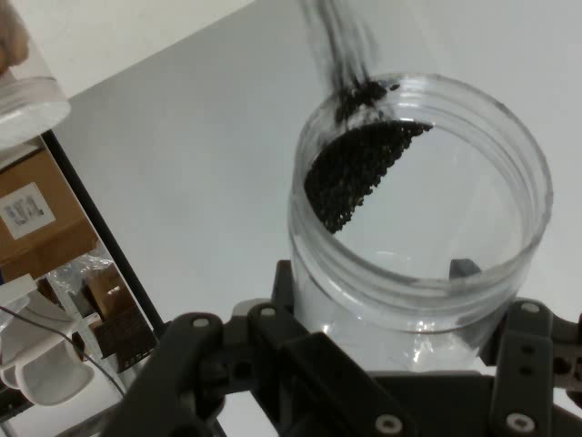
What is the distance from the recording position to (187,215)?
1.027 m

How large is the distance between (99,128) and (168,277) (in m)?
0.302

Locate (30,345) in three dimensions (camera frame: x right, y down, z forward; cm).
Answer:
(-102.3, 50.1, 217.4)

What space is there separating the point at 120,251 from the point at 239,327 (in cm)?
75.1

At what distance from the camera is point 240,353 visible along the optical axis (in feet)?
0.458

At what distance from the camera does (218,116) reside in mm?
988

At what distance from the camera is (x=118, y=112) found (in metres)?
0.995

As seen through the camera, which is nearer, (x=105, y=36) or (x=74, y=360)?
(x=105, y=36)

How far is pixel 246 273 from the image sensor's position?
3.442 feet

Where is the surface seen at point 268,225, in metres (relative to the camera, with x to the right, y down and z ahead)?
(-0.043, 0.014, 1.028)

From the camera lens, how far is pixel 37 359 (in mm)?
2243

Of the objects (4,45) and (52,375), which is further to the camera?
(52,375)

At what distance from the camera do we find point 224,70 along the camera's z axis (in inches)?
38.17

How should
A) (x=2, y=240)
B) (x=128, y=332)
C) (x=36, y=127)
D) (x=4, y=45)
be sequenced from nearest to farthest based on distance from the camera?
(x=4, y=45) < (x=36, y=127) < (x=2, y=240) < (x=128, y=332)

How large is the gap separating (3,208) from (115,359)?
731 mm

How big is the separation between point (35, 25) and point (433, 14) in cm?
63.1

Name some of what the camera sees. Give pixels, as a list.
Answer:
- jar [391, 309]

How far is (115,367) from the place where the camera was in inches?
70.33
